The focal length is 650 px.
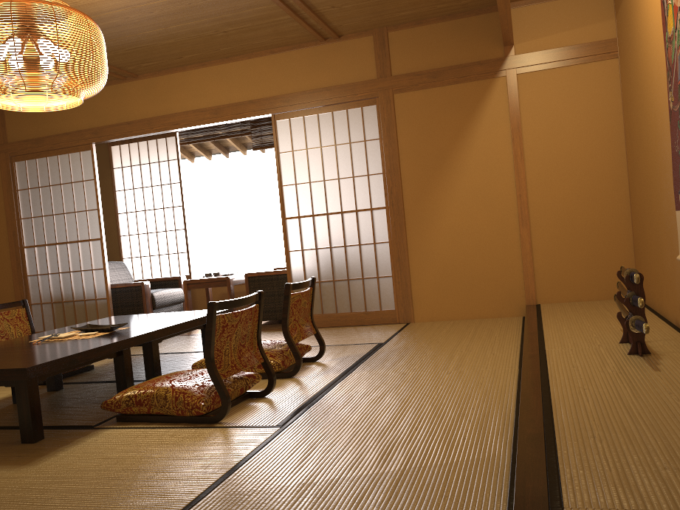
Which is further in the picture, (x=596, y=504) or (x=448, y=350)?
(x=448, y=350)

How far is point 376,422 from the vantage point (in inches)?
106

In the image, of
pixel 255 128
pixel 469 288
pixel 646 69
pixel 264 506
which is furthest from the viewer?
pixel 255 128

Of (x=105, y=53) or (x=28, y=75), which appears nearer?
(x=28, y=75)

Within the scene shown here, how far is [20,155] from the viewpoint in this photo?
666 cm

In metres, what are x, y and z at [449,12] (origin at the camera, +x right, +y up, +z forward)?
(0.88, 1.95, 5.31)

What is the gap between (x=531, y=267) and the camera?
17.3 ft

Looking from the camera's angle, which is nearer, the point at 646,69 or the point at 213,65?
the point at 646,69

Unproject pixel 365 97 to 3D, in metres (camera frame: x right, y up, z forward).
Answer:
(0.21, 1.34, 5.59)

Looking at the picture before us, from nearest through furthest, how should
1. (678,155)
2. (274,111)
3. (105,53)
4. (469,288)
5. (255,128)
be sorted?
(678,155)
(105,53)
(469,288)
(274,111)
(255,128)

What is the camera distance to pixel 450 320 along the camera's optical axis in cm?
548

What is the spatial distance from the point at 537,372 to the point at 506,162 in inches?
108

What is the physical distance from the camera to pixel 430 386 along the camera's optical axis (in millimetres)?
3227

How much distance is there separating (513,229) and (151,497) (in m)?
3.93

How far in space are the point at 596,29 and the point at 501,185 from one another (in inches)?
53.7

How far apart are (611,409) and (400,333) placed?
2.80 m

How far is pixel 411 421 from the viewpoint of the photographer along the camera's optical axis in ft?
8.68

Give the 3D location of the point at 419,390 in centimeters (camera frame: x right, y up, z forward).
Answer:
(38, -66, 316)

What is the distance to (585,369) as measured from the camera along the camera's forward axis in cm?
288

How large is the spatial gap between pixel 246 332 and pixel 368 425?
82 centimetres

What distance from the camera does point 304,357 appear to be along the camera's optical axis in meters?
4.19

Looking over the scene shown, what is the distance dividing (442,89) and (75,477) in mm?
4168

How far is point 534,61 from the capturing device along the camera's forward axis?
5190 millimetres
